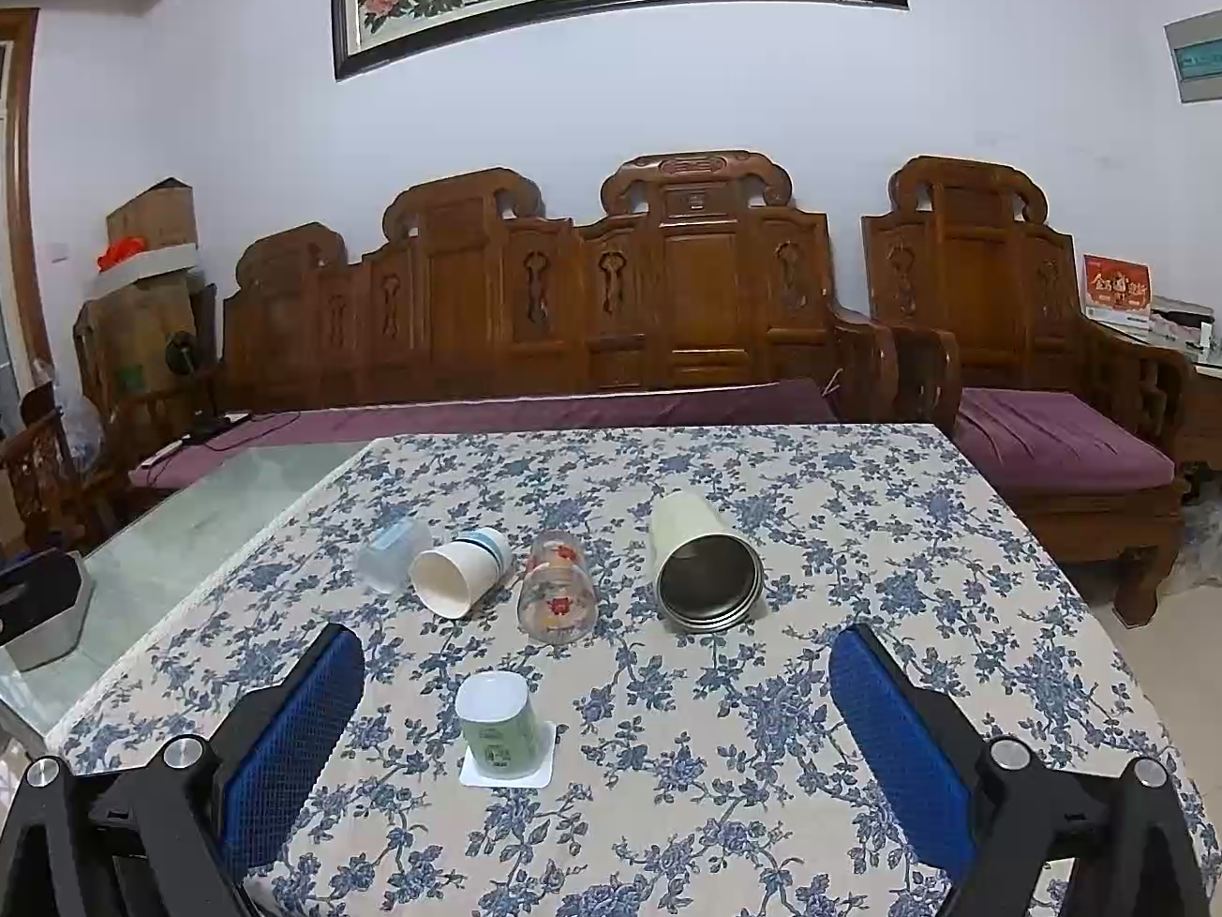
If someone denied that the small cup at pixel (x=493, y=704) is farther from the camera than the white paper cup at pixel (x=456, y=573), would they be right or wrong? Right.
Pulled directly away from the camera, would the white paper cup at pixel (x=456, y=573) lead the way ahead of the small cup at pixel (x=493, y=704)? Yes.
